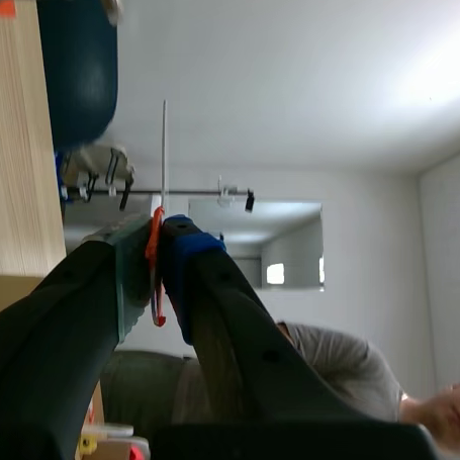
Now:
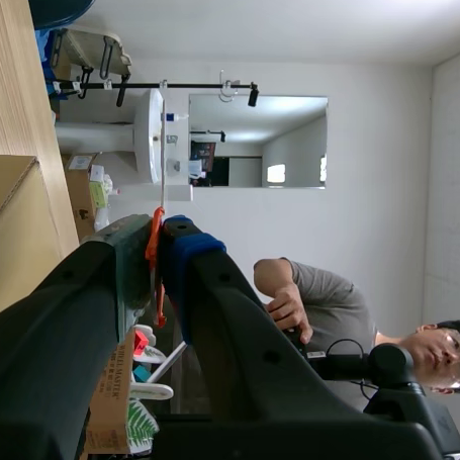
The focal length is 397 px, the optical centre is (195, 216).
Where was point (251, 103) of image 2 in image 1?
[248, 207]
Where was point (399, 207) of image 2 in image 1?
[402, 309]
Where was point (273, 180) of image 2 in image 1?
[273, 281]
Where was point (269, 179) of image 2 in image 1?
[269, 280]
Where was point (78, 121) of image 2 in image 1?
[82, 224]
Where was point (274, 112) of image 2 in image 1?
[270, 216]
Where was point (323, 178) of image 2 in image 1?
[322, 279]
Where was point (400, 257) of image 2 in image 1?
[409, 362]
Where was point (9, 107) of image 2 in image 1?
[26, 219]
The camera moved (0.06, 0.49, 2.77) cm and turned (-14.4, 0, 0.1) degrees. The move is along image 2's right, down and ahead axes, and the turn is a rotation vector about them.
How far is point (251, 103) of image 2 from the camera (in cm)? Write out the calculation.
Match in image 1: (248, 207)
Lens distortion: small
Without the rotation = (248, 207) rotated by (14.4, 0, -0.1) degrees = (250, 104)
Shift in x = 250 - 251 = -1 px, too small to triangulate
Estimated depth ≈ 180.6 cm
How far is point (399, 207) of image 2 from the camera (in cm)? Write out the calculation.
Match in image 1: (402, 309)
Lens distortion: small
Without the rotation = (402, 309) rotated by (14.4, 0, -0.1) degrees = (397, 207)
Shift in x = 397 - 399 = -2 px, too small to triangulate
Estimated depth ≈ 246.2 cm
